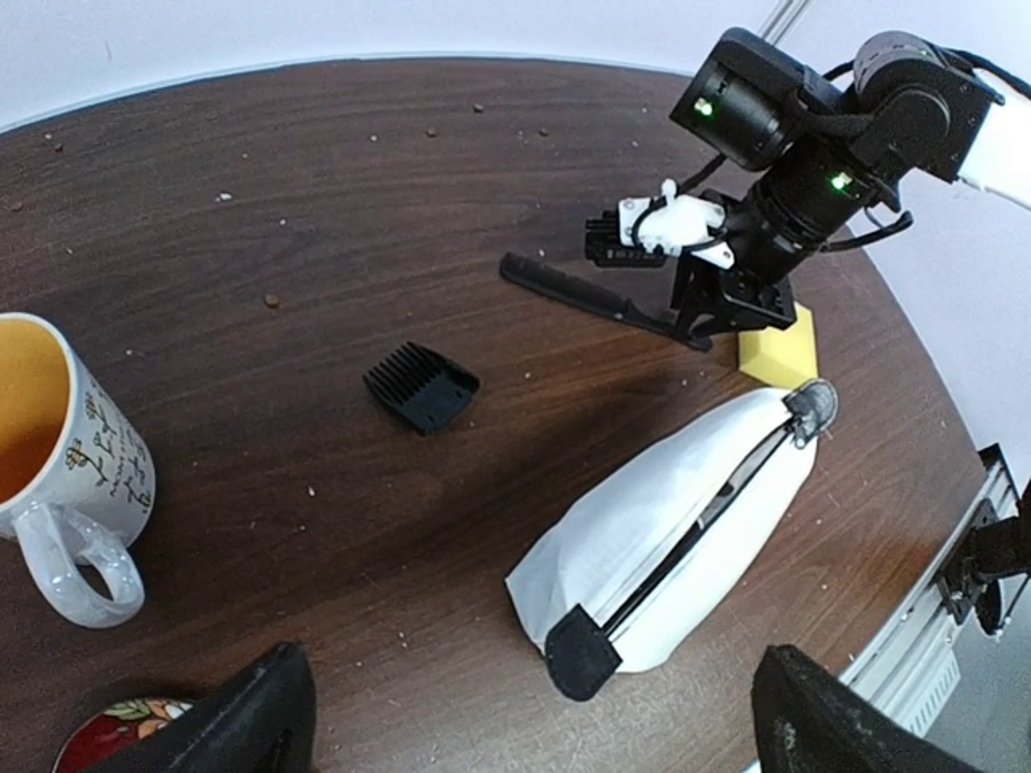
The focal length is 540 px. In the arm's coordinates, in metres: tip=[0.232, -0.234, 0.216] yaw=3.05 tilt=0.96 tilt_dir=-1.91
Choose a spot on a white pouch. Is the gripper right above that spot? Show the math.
White pouch: at (656, 543)
Where the gripper would land: (406, 668)
Error right in the image ≈ 0.094 m
Error up in the image ≈ 0.058 m
Image right, in the arm's axes = (cos(yaw), sin(yaw)) = (cos(3.05), sin(3.05)) = (-0.996, 0.091)
Image up, in the arm's axes = (-sin(yaw), cos(yaw)) = (-0.091, -0.996)
Move = error right × image right + error up × image up = 0.094 × (-0.996, 0.091) + 0.058 × (-0.091, -0.996) = (-0.099, -0.049) m
Goal = tip + move = (0.232, -0.234) + (-0.099, -0.049) = (0.133, -0.283) m
Distance to move = √((-0.099)² + (-0.049)²) = 0.110 m
Lined up (within 0.02 m)? 0.110 ≥ 0.02, so no
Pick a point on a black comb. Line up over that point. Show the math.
Black comb: at (424, 387)
Where the gripper would land: (406, 668)
Error right in the image ≈ -0.005 m (measured parallel to the ground, though from here the point appears right of the landing spot)
Error up in the image ≈ 0.165 m
Image right, in the arm's axes = (cos(yaw), sin(yaw)) = (cos(3.05), sin(3.05)) = (-0.996, 0.091)
Image up, in the arm's axes = (-sin(yaw), cos(yaw)) = (-0.091, -0.996)
Move = error right × image right + error up × image up = -0.005 × (-0.996, 0.091) + 0.165 × (-0.091, -0.996) = (-0.010, -0.165) m
Goal = tip + move = (0.232, -0.234) + (-0.010, -0.165) = (0.222, -0.399) m
Distance to move = √((-0.010)² + (-0.165)²) = 0.165 m
Lined up to begin with (within 0.02 m)? 0.165 ≥ 0.02, so no
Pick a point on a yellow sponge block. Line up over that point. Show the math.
Yellow sponge block: at (778, 358)
Where the gripper would land: (406, 668)
Error right in the image ≈ 0.278 m
Error up in the image ≈ 0.239 m
Image right, in the arm's axes = (cos(yaw), sin(yaw)) = (cos(3.05), sin(3.05)) = (-0.996, 0.091)
Image up, in the arm's axes = (-sin(yaw), cos(yaw)) = (-0.091, -0.996)
Move = error right × image right + error up × image up = 0.278 × (-0.996, 0.091) + 0.239 × (-0.091, -0.996) = (-0.299, -0.213) m
Goal = tip + move = (0.232, -0.234) + (-0.299, -0.213) = (-0.067, -0.447) m
Distance to move = √((-0.299)² + (-0.213)²) = 0.367 m
Lined up to begin with (within 0.02 m)? 0.367 ≥ 0.02, so no
